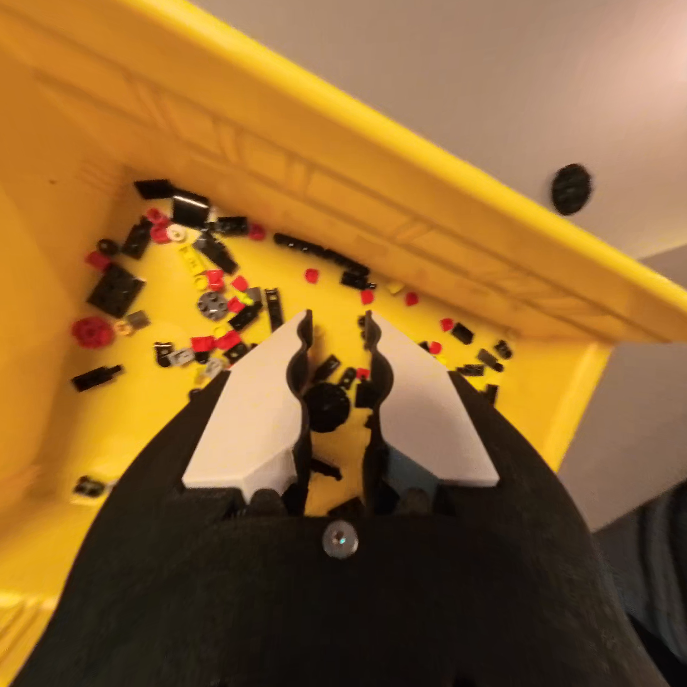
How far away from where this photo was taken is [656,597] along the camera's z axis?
0.319 meters

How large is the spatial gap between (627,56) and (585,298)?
20.9 centimetres

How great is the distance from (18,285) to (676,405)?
18.08 inches

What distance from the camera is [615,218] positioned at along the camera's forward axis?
21.4 centimetres

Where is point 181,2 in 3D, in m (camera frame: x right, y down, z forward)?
(-0.033, -0.070, 0.059)

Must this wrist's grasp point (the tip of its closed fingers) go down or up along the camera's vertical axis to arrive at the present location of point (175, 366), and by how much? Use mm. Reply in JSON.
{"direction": "down", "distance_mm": 28}

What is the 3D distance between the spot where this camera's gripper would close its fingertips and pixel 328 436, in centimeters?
8.5

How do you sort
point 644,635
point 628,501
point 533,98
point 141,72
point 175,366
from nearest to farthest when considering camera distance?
point 141,72 → point 175,366 → point 533,98 → point 628,501 → point 644,635

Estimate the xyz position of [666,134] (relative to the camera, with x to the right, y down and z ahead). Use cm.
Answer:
(23.6, -15.3, 21.1)

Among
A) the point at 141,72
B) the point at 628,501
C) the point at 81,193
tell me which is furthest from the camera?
the point at 628,501

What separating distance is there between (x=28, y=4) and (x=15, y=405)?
0.143 meters

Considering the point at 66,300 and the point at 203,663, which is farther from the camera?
the point at 66,300

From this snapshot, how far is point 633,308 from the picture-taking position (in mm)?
116

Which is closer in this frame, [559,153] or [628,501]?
[559,153]

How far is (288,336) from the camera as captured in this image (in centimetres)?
11.2

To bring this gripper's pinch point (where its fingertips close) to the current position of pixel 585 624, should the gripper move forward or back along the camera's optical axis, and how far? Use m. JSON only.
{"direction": "back", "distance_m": 0.111}

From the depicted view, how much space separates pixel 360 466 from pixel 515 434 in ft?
0.466

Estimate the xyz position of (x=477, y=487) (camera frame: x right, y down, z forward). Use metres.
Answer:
(0.029, 0.031, 0.063)

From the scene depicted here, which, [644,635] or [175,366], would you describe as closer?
[175,366]

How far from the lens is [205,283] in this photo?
0.156m

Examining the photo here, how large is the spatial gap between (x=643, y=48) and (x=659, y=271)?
0.155m

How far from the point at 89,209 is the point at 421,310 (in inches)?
7.10

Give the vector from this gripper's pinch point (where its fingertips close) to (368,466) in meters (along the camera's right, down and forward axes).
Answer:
(0.017, 0.100, 0.046)

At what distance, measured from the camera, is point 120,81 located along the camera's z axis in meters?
0.083

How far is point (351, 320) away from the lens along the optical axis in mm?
180

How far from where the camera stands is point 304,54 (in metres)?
0.154

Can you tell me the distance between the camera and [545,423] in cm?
17.5
